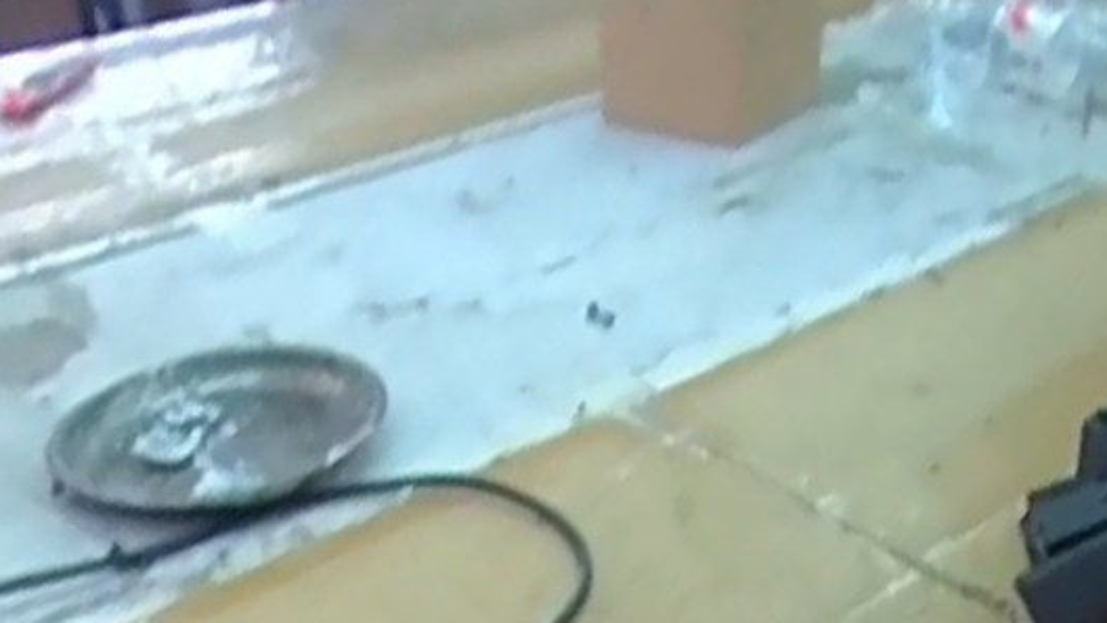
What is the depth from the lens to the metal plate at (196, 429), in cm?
70.2
